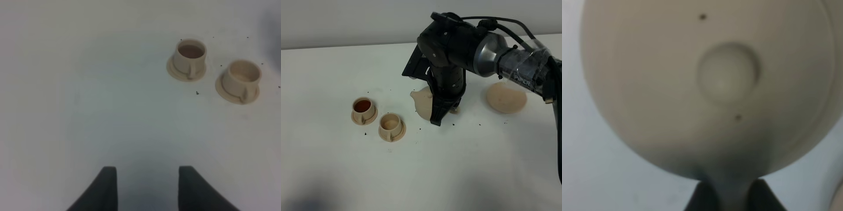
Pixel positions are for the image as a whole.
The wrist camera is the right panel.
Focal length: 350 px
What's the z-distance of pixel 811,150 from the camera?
0.26 m

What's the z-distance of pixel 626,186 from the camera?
0.25 m

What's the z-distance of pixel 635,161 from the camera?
0.24 m

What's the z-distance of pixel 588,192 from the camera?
0.25 m

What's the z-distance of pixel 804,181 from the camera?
0.27 m

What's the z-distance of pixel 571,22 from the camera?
0.21 m

